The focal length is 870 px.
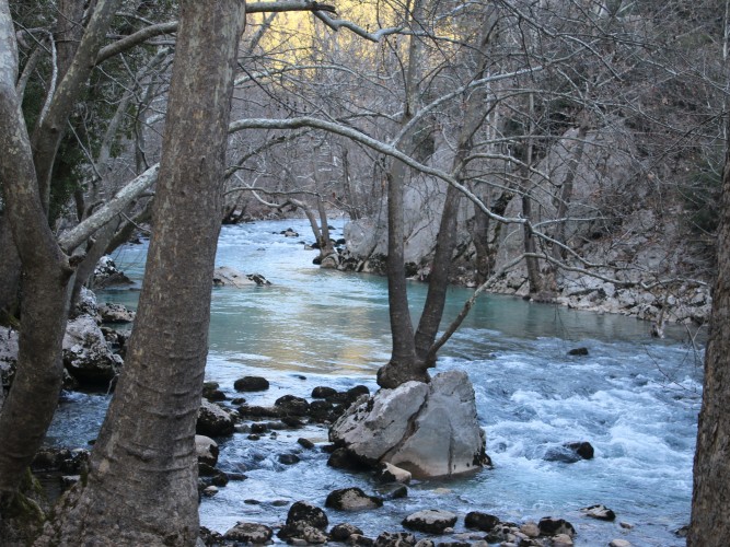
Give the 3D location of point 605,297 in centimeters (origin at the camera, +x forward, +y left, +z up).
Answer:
(2535, -706, -69)

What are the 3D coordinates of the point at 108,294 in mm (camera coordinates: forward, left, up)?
(23337, 6891, -574)

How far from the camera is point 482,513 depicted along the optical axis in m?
8.99

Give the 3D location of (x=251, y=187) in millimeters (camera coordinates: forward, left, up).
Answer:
(11853, 1557, 1175)

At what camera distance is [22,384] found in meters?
5.47

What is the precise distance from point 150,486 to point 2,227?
2.63 m

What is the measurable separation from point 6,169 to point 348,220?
33.2 meters

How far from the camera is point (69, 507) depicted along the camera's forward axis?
524cm

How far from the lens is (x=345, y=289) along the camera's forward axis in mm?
27145

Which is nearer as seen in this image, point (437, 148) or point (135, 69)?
point (135, 69)

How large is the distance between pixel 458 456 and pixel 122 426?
6.53 meters

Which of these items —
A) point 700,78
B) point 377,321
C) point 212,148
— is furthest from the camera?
point 377,321

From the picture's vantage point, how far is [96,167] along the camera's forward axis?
1084cm

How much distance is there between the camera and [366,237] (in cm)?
3288

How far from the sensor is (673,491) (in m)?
10.6

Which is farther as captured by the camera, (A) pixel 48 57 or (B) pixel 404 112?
(B) pixel 404 112

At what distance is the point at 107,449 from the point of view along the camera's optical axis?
204 inches

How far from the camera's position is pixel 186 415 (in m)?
5.21

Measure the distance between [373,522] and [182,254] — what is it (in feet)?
15.8

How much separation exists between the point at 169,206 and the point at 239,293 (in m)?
19.7

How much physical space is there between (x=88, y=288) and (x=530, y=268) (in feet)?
37.0

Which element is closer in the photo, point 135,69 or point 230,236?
point 135,69

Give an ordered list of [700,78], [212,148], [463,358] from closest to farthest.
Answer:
[212,148], [700,78], [463,358]
